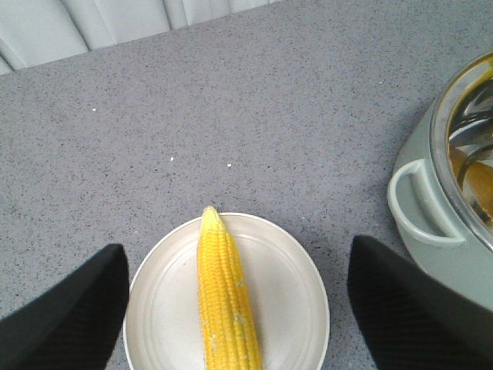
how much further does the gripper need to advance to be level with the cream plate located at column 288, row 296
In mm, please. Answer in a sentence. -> The forward distance from the fingertips along the gripper's axis to the cream plate located at column 288, row 296 is 209 mm.
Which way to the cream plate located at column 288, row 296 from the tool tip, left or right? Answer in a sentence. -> In the photo, the cream plate located at column 288, row 296 is found to the right of the gripper.
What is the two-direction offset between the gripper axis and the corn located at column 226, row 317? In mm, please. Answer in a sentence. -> The sideways and vertical offset from the gripper's axis to the corn located at column 226, row 317 is 5 mm left and 176 mm down.
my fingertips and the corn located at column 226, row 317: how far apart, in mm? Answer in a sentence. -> The corn located at column 226, row 317 lies roughly 243 mm from the fingertips.
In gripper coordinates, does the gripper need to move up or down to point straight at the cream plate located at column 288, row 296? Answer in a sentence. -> In the gripper frame, the vertical direction toward the cream plate located at column 288, row 296 is down.
